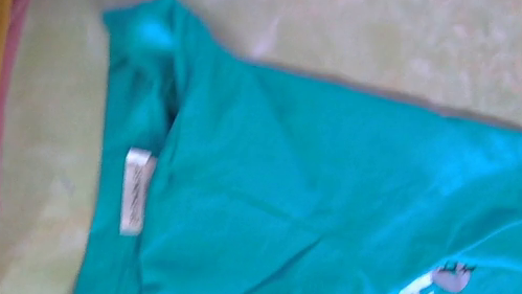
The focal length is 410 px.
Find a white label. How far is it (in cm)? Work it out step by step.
Position in the image: (132, 191)
Edges: (134, 236), (141, 149)
Apparent size = √((141 - 134)² + (236 - 149)²) = 87 px
Physical size ≈ 4.6 cm
Distance = focal length · physical size / apparent size = 410 · 4.6 / 87 = 21.7 cm
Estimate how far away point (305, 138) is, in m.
0.250
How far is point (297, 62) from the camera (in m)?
0.248
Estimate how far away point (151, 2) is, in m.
0.203
